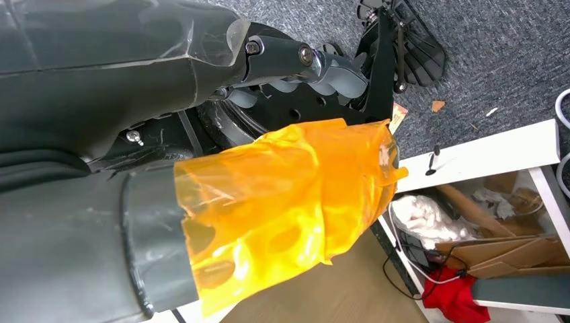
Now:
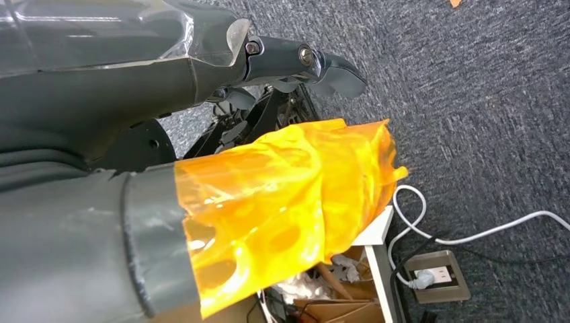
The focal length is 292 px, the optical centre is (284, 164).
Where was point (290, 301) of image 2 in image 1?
[431, 246]
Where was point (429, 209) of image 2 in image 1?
out of view
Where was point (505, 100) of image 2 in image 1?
out of view
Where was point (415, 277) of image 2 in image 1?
out of view
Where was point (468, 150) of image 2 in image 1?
out of view
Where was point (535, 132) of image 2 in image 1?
out of view
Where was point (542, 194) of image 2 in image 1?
out of view
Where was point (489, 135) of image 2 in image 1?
out of view
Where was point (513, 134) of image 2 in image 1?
out of view
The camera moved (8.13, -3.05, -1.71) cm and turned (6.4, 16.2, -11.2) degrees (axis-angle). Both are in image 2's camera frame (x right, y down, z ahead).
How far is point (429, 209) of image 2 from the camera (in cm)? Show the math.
Match in image 1: out of view, so can't triangulate
Depth ≈ 62.2 cm
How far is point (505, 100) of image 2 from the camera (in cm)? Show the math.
Match in image 1: out of view, so can't triangulate
Depth ≈ 51.4 cm
